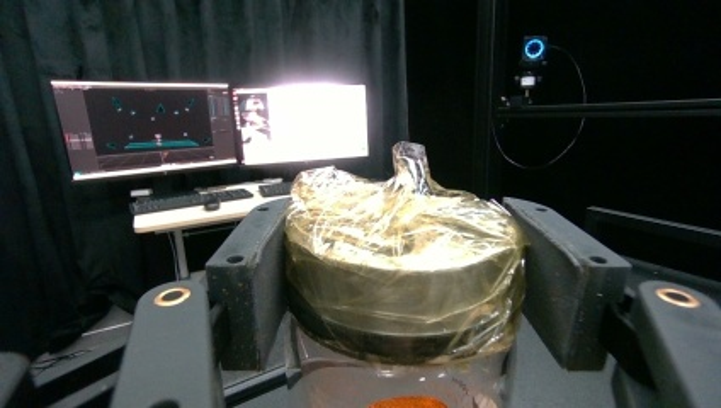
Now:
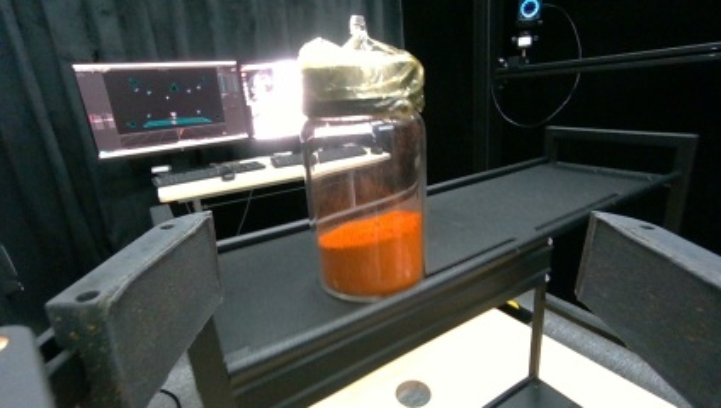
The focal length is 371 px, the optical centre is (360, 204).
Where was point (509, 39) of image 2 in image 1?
[512, 79]
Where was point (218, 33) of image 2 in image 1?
[211, 54]
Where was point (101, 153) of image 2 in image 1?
[75, 175]
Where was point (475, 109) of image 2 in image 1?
[474, 147]
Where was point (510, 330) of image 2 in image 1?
out of view
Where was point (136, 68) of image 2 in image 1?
[121, 87]
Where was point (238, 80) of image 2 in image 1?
[230, 104]
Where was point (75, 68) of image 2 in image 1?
[54, 85]
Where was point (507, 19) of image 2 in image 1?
[511, 58]
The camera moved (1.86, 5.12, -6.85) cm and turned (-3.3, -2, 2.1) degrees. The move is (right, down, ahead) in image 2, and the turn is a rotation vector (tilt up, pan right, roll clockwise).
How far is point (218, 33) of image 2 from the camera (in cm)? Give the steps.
Match in image 1: (211, 54)
Lens distortion: small
Without the rotation = (211, 54) rotated by (3.3, 2, -2.1) degrees = (217, 36)
Shift in y = 36 - 33 = 3 px, too small to triangulate
Depth ≈ 241.5 cm
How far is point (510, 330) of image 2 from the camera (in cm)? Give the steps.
Match in image 1: out of view, so can't triangulate
Depth ≈ 52.9 cm
